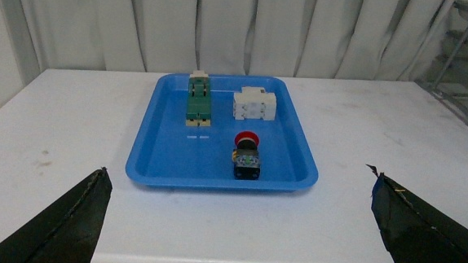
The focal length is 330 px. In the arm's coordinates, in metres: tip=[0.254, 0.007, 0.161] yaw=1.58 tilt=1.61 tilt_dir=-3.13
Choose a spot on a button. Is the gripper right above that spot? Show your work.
Button: at (246, 157)
Where the gripper would land: below the picture
Offset right in the picture: about 0.052 m
Offset up in the picture: about 0.293 m
Picture right, in the arm's axes = (cos(yaw), sin(yaw)) = (cos(1.58), sin(1.58)) = (-0.009, 1.000)
Picture up, in the arm's axes = (-sin(yaw), cos(yaw)) = (-1.000, -0.009)
Move = offset right * picture right + offset up * picture up = 0.052 * (-0.009, 1.000) + 0.293 * (-1.000, -0.009) = (-0.293, 0.049) m
Goal = tip + move = (0.254, 0.007) + (-0.293, 0.049) = (-0.039, 0.056) m
Distance to move = sqrt((-0.293)^2 + 0.049^2) = 0.297 m
Lined up (within 0.02 m)? 0.297 >= 0.02, so no
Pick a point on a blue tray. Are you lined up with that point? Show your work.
Blue tray: at (168, 157)
Where the gripper would land: below the picture
Offset right in the picture: about -0.063 m
Offset up in the picture: about 0.329 m
Picture right, in the arm's axes = (cos(yaw), sin(yaw)) = (cos(1.58), sin(1.58)) = (-0.009, 1.000)
Picture up, in the arm's axes = (-sin(yaw), cos(yaw)) = (-1.000, -0.009)
Move = offset right * picture right + offset up * picture up = -0.063 * (-0.009, 1.000) + 0.329 * (-1.000, -0.009) = (-0.328, -0.066) m
Goal = tip + move = (0.254, 0.007) + (-0.328, -0.066) = (-0.074, -0.059) m
Distance to move = sqrt((-0.328)^2 + (-0.066)^2) = 0.335 m
Lined up (within 0.02 m)? 0.335 >= 0.02, so no
